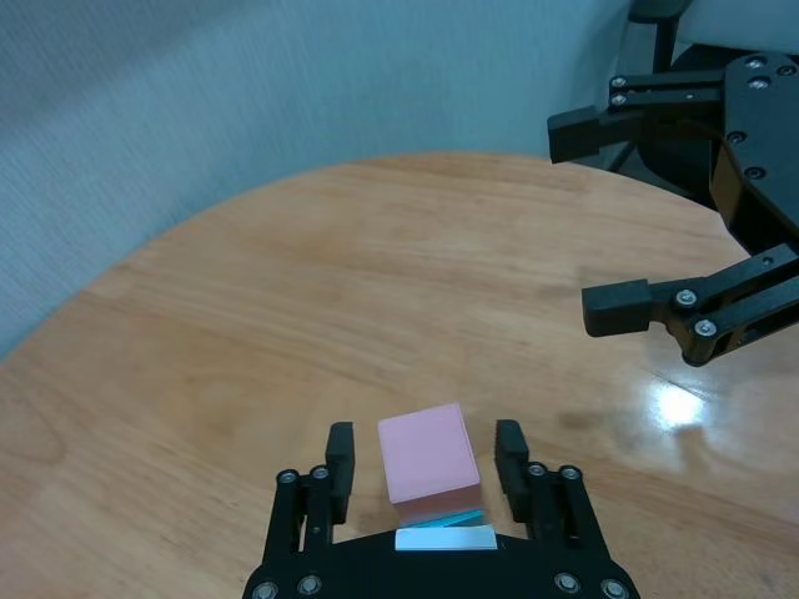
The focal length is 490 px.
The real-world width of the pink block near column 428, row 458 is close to 28 mm.
